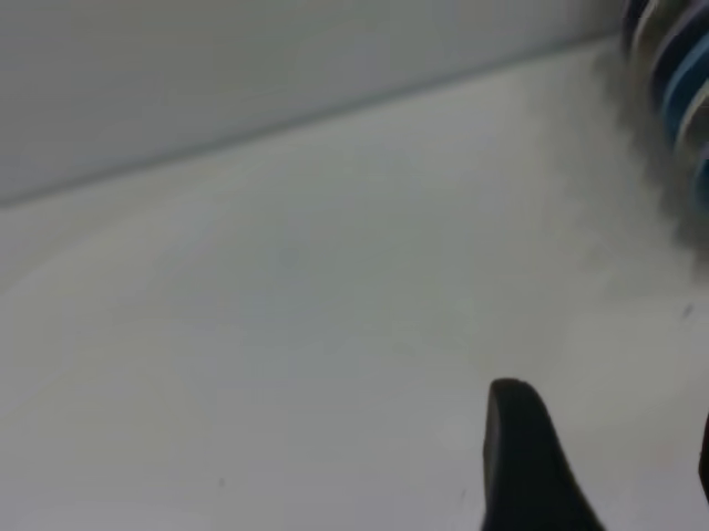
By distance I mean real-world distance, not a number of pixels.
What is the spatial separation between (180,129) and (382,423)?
1.238ft

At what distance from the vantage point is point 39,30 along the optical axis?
0.58 m

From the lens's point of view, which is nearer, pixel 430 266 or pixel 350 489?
pixel 350 489

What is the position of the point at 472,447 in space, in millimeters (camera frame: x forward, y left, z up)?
(100, -16, -26)

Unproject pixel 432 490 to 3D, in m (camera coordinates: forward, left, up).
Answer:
(0.602, -0.062, -0.192)

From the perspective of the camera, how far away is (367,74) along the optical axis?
0.74 m

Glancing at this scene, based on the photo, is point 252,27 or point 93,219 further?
point 93,219

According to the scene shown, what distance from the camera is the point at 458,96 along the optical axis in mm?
768

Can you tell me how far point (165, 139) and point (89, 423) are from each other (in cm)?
30.5

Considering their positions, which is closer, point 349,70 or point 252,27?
point 252,27

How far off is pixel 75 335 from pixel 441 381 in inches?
14.24

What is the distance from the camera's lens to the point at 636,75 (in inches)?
27.54

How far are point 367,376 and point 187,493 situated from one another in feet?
0.63

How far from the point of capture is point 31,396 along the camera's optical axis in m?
0.65

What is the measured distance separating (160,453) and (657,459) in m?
0.45

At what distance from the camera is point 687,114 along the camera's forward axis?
624mm

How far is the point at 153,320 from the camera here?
679mm

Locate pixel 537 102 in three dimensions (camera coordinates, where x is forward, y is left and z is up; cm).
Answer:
(75.9, -19.5, 19.1)

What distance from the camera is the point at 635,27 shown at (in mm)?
698

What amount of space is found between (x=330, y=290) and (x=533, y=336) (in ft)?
0.67

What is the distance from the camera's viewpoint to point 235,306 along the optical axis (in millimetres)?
680
